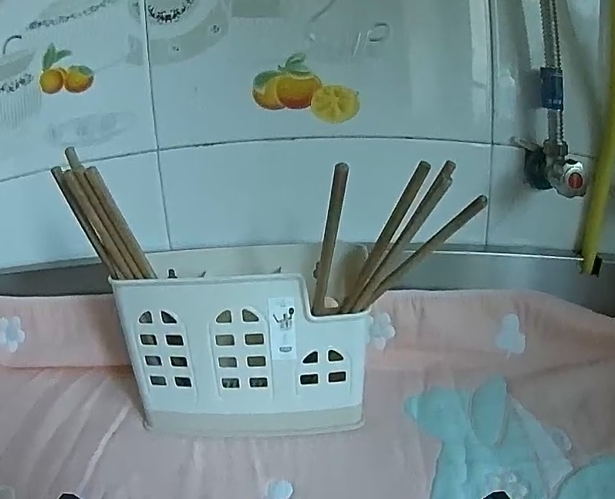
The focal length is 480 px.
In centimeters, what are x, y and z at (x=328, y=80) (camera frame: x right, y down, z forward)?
(2.1, -16.4, 43.8)

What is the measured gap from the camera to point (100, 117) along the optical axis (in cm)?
44.9

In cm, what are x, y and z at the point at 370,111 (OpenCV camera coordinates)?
(6.0, -13.6, 44.6)

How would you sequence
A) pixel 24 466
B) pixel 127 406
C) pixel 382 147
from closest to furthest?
pixel 24 466
pixel 127 406
pixel 382 147

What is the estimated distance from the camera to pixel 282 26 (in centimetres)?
42.2

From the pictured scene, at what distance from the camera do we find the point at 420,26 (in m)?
0.418

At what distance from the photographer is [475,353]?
0.466 meters

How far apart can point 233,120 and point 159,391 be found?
0.263 m

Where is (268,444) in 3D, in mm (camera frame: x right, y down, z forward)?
(-31, 156, 359)

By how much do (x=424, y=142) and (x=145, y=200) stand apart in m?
0.286

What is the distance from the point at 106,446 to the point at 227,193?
26.8cm

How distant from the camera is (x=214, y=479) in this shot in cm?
32.1

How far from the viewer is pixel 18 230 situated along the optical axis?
19.10 inches

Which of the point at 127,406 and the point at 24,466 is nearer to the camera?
the point at 24,466

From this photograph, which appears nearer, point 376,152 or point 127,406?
point 127,406

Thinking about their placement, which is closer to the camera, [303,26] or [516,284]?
[303,26]

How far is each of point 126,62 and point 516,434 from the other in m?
0.505

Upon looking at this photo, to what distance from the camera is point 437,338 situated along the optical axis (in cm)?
46.7

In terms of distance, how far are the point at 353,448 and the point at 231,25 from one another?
0.399 m

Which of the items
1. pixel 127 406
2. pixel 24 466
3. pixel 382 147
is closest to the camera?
pixel 24 466

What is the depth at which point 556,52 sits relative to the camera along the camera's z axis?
1.251 feet

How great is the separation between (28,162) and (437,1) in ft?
1.482

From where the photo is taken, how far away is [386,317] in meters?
0.466
